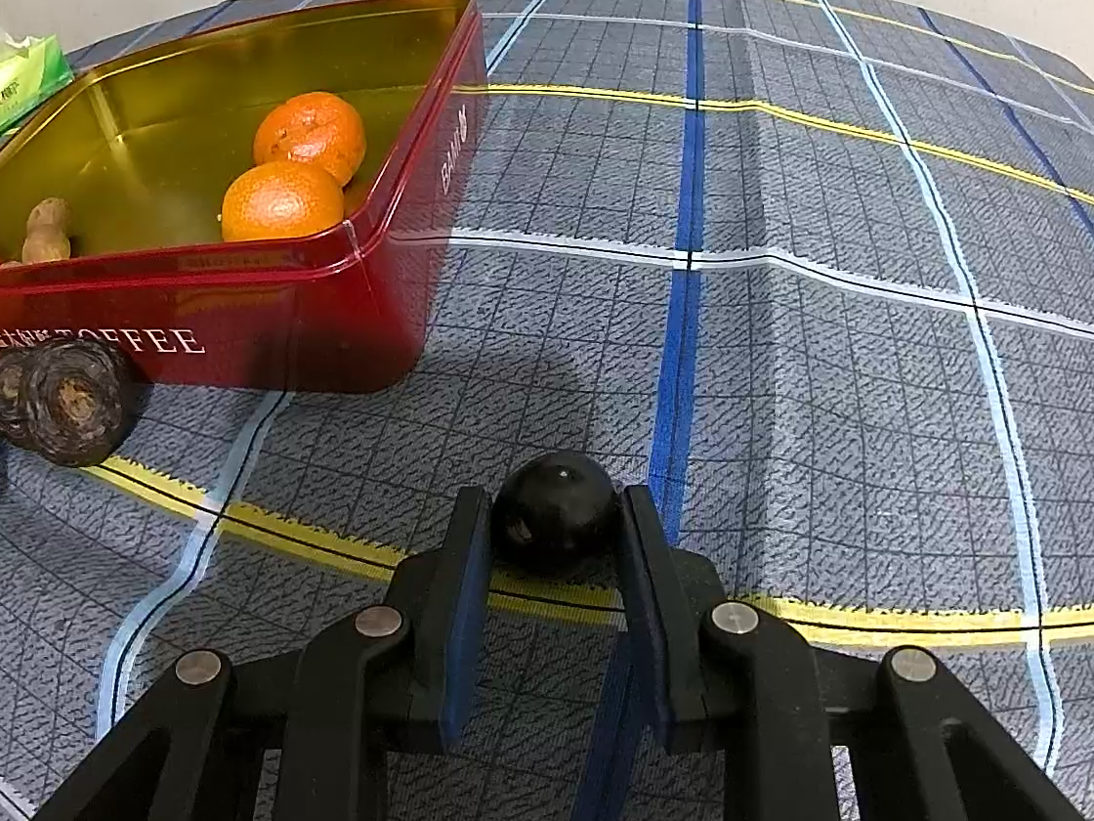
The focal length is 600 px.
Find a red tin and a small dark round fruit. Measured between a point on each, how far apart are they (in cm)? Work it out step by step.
Red tin: pixel (145, 141), depth ≈ 26.2 cm
Small dark round fruit: pixel (557, 507), depth ≈ 10.8 cm
Gap across the image ≈ 26.9 cm
Depth gap = 26.2 - 10.8 = 15.4 cm
Distance = sqrt(gap across the image^2 + depth gap^2) = sqrt(26.9^2 + 15.4^2) = 31.0 cm
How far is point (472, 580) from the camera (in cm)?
9.1
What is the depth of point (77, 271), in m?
0.12
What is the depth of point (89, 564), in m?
0.12
